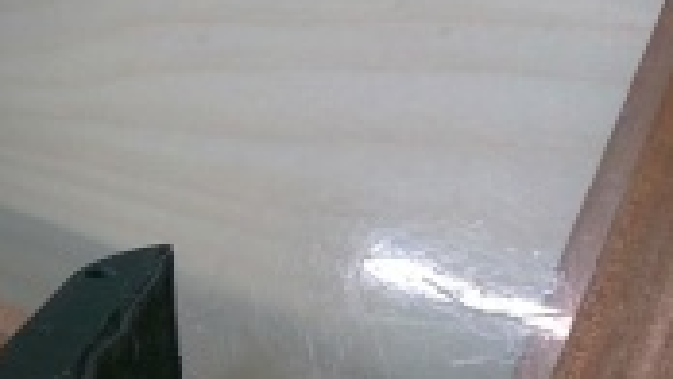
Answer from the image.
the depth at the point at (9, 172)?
0.212 m.
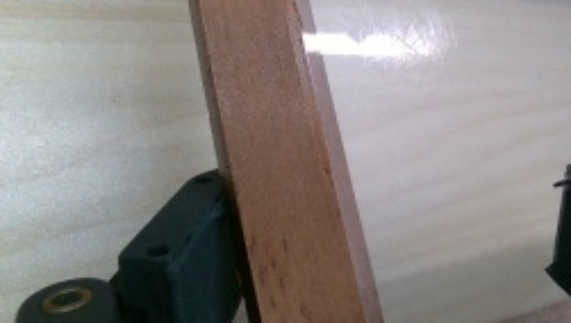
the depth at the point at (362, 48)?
0.171 m.
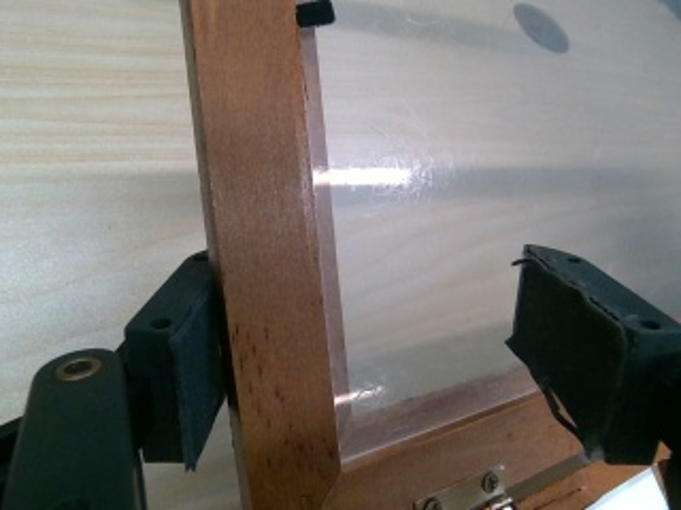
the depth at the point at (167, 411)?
0.068 m.
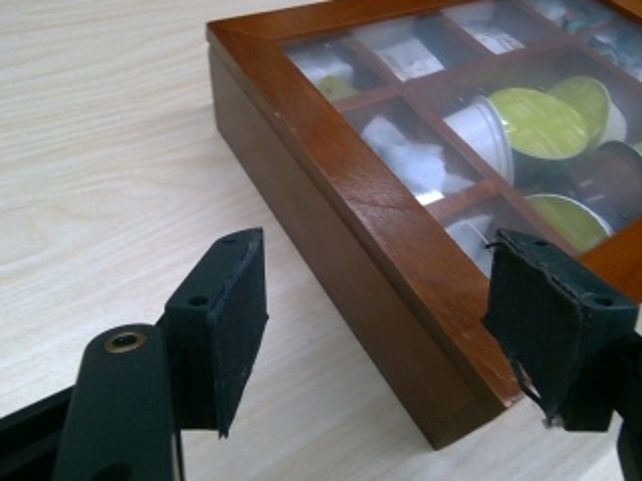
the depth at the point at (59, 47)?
0.273 m.
